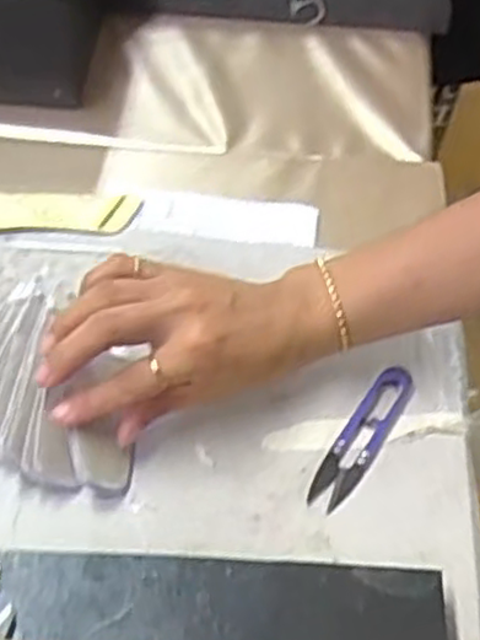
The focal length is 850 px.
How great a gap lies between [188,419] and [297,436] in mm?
62

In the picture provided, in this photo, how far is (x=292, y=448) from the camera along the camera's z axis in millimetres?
465

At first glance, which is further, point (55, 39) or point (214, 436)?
point (55, 39)

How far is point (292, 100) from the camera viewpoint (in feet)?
2.354

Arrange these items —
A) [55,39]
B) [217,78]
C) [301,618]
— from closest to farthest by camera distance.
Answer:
1. [301,618]
2. [55,39]
3. [217,78]

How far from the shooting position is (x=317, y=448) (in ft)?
1.520

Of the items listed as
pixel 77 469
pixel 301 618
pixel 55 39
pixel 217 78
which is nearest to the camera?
pixel 301 618

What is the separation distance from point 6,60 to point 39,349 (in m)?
0.306

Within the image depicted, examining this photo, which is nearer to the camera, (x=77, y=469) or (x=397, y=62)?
(x=77, y=469)

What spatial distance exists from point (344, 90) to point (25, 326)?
1.267 ft

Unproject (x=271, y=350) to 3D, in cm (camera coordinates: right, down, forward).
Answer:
(1.7, 1.7, 45.3)

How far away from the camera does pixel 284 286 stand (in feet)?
1.553

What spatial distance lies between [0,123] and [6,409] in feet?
1.026

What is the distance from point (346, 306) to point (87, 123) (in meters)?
0.309

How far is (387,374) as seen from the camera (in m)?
0.492

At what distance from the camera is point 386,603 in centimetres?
38.3

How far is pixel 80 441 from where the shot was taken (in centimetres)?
43.0

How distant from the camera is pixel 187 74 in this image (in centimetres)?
72.0

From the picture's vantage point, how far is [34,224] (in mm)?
572

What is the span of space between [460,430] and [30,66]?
1.382ft

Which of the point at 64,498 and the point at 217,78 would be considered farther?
the point at 217,78

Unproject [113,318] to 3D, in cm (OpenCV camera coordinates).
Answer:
(-6.2, 0.0, 41.8)

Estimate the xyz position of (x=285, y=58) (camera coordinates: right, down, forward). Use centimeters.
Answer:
(3.8, -21.8, 75.1)
